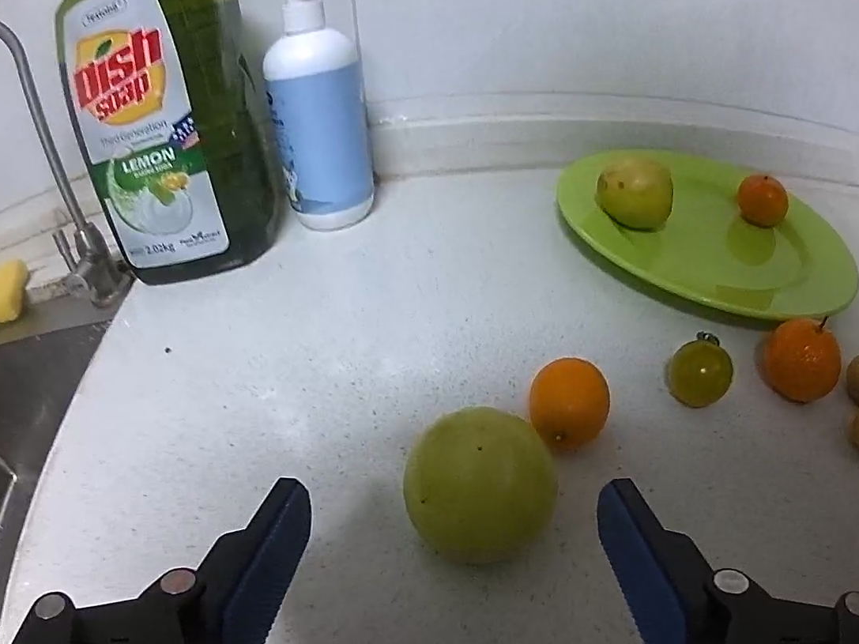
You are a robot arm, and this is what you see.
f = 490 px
### If the green dish soap bottle at x=153, y=73 were shoved straight away from the big green fruit at x=479, y=483, which way would it slide in the camera's view, right or left?
(a) right
(b) left
(b) left

### Shifting the big green fruit at x=479, y=483 which way, left or right in the camera view, would widen the horizontal gap between it and the green dish soap bottle at x=153, y=73?
(a) left
(b) right
(b) right

